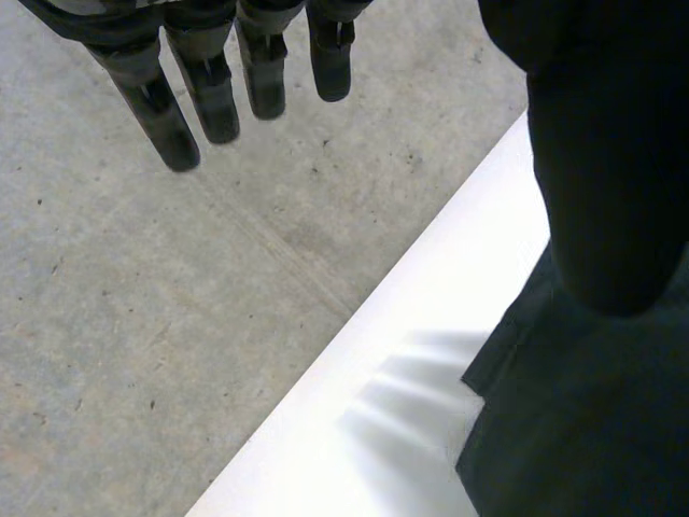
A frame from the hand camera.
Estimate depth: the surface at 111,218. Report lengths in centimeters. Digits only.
43.1
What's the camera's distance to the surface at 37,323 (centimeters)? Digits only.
39.9
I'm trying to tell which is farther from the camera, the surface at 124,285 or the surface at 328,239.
surface at 328,239
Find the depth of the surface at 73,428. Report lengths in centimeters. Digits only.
39.9
